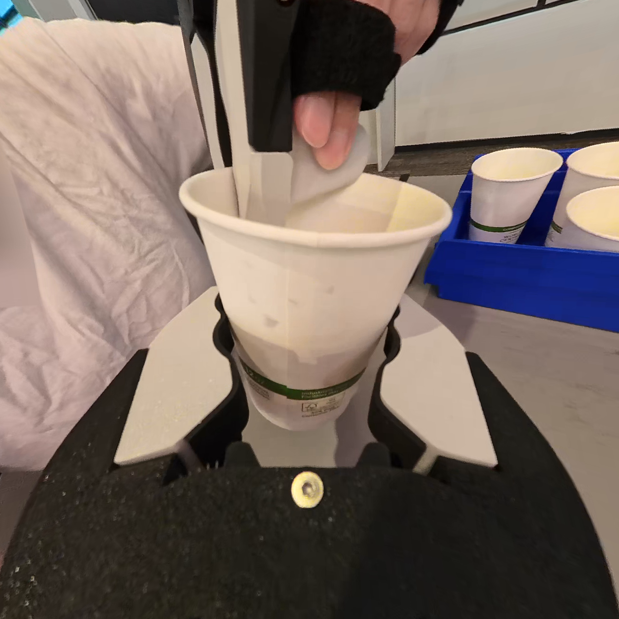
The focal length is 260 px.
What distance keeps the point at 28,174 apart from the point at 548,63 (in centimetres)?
286.3

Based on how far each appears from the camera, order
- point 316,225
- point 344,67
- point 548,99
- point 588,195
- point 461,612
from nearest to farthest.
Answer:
point 461,612, point 344,67, point 316,225, point 588,195, point 548,99

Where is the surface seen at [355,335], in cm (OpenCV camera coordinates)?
(1.6, 0.9, 9.0)

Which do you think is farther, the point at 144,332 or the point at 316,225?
the point at 144,332

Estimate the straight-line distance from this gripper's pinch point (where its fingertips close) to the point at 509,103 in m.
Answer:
2.840

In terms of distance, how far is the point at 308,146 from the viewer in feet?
0.338

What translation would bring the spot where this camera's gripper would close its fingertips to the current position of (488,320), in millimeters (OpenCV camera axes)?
(215, 23, 168)

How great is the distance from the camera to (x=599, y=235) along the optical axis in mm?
215

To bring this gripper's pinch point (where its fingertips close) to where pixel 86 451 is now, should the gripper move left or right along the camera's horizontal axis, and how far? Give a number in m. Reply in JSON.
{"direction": "left", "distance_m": 0.049}

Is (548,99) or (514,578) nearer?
(514,578)

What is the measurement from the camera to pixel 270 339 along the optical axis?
90 mm

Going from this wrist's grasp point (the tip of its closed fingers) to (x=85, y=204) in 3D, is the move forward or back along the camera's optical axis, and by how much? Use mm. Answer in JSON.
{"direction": "forward", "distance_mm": 117}

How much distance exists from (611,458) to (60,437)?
493mm

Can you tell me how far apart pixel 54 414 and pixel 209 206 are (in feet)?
0.975

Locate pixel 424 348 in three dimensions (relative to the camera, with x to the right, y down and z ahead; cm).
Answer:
(3.9, 1.3, 8.8)

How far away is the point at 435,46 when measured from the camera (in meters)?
1.926

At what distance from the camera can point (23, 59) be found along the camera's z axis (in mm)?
230

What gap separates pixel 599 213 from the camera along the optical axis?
25.1 centimetres

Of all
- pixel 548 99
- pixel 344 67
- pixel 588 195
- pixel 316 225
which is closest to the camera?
pixel 344 67

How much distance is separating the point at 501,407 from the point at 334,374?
53mm

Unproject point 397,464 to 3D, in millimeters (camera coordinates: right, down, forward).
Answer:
(24, 42, 71)

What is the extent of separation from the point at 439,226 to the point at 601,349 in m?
0.325

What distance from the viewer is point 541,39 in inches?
66.89

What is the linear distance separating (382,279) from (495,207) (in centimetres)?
35.8

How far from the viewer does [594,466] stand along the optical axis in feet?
0.670

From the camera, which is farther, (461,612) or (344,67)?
(344,67)

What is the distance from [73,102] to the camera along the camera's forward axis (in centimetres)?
24.9
